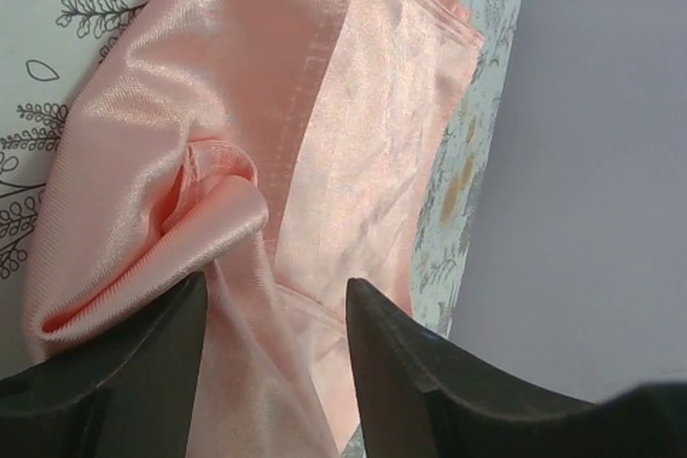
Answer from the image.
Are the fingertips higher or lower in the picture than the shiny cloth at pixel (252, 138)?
In the picture, the fingertips appear lower than the shiny cloth at pixel (252, 138).
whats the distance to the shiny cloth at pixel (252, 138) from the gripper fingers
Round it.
About 0.04 m from the shiny cloth.
